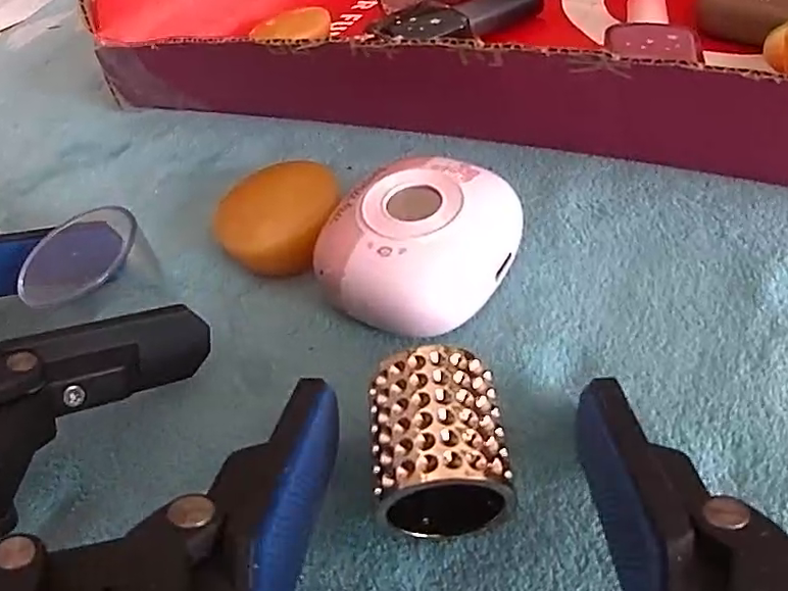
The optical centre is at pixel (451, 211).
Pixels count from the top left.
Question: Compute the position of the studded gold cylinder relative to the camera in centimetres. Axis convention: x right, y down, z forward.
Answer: (-0.2, 3.8, 9.2)

